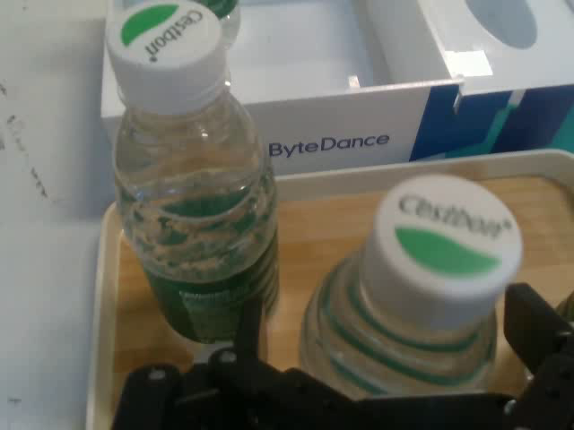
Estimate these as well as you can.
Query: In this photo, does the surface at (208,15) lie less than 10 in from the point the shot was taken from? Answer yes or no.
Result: yes
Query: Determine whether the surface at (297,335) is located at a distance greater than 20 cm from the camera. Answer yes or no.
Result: yes
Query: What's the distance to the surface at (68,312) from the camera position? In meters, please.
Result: Its depth is about 0.309 m.
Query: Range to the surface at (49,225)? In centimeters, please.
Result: Estimated at 34.2 cm.
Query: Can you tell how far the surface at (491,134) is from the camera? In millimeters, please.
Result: 343 mm from the camera.
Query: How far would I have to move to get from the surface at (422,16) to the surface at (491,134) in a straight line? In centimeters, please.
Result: I'd say 8.6 cm.
